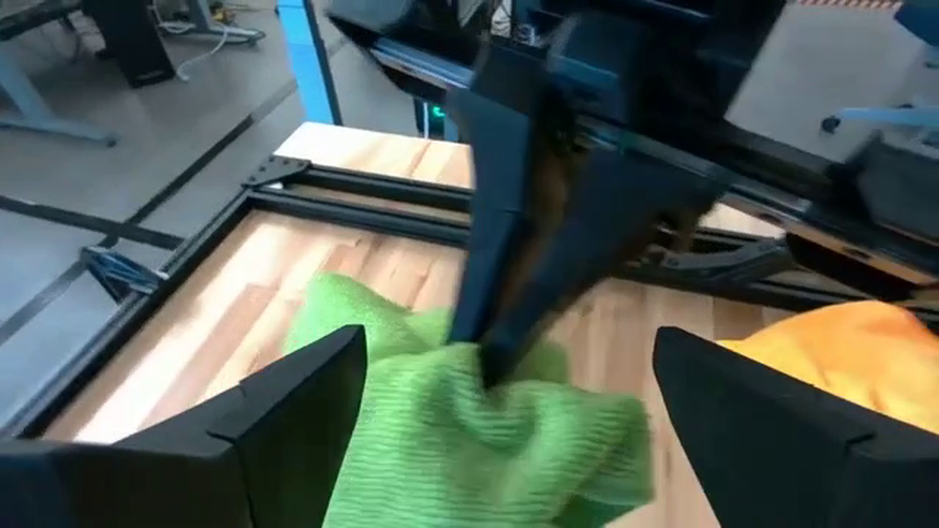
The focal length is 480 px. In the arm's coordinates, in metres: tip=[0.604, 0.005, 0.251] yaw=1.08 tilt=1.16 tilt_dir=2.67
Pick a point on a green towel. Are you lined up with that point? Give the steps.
Green towel: at (520, 455)
Spot straight below the gripper: (515, 397)
Offset right in the picture ≈ 0.000 m
Offset up in the picture ≈ -0.013 m
Picture right, in the arm's axes = (cos(yaw), sin(yaw)) = (cos(1.08), sin(1.08)) = (0.471, 0.882)
Picture up, in the arm's axes = (-sin(yaw), cos(yaw)) = (-0.882, 0.471)
Move = offset right * picture right + offset up * picture up = 0.000 * (0.471, 0.882) + (-0.013) * (-0.882, 0.471) = (0.011, -0.006) m
New position = tip + move = (0.604, 0.005) + (0.011, -0.006) = (0.615, -0.001) m
Length of the move = sqrt(0.011^2 + (-0.006)^2) = 0.013 m
Lined up (within 0.02 m)? 0.013 < 0.02, so yes
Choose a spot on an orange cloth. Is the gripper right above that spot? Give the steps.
Orange cloth: at (859, 349)
Spot straight below the gripper: (515, 397)
Offset right in the picture ≈ 0.266 m
Offset up in the picture ≈ 0.145 m
Picture right, in the arm's axes = (cos(yaw), sin(yaw)) = (cos(1.08), sin(1.08)) = (0.471, 0.882)
Picture up, in the arm's axes = (-sin(yaw), cos(yaw)) = (-0.882, 0.471)
Move = offset right * picture right + offset up * picture up = 0.266 * (0.471, 0.882) + 0.145 * (-0.882, 0.471) = (-0.003, 0.303) m
New position = tip + move = (0.604, 0.005) + (-0.003, 0.303) = (0.601, 0.308) m
Length of the move = sqrt((-0.003)^2 + 0.303^2) = 0.303 m
Lined up (within 0.02 m)? 0.303 >= 0.02, so no
